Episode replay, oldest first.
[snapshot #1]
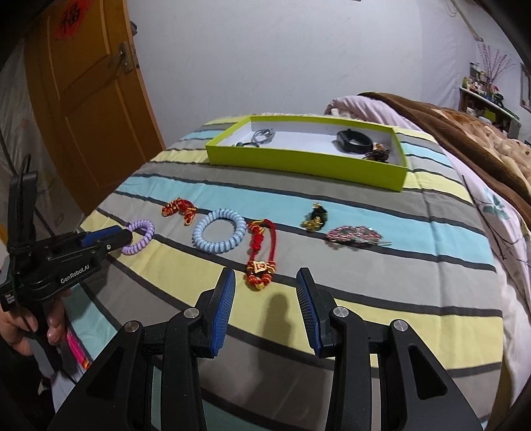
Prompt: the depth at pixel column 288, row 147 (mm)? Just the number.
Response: 312

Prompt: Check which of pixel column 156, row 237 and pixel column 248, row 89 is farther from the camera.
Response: pixel column 248, row 89

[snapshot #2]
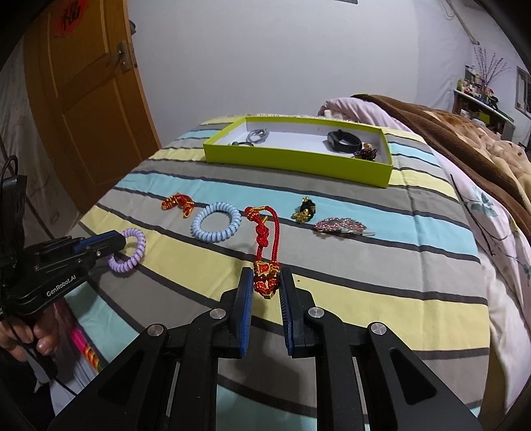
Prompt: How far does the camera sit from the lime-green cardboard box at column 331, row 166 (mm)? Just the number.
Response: 240

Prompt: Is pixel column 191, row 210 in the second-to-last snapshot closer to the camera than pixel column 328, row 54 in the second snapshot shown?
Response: yes

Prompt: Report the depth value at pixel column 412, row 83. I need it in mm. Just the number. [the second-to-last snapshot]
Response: 1045

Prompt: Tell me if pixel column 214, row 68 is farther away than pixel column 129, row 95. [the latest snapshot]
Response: yes

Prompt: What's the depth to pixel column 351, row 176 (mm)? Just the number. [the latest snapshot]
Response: 239

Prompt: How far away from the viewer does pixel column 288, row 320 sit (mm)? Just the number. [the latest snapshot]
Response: 76

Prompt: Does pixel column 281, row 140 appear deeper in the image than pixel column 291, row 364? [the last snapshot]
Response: yes

